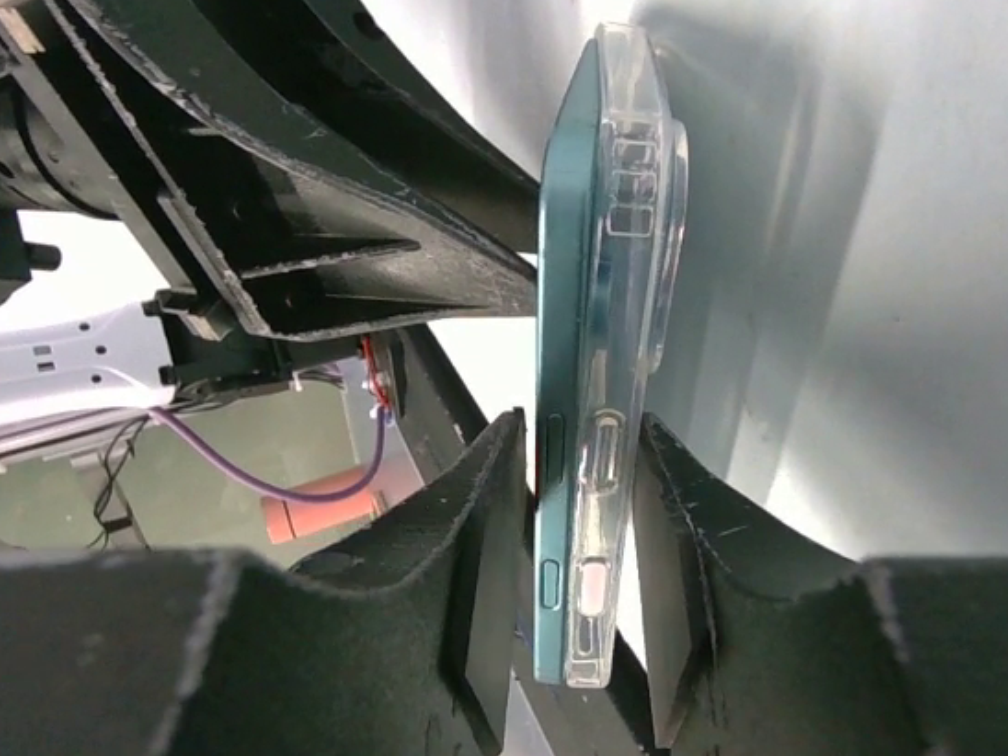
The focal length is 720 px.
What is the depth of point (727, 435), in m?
0.17
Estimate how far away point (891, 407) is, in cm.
11.9
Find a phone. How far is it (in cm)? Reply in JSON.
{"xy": [615, 162], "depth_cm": 10.2}
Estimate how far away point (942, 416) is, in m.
0.11
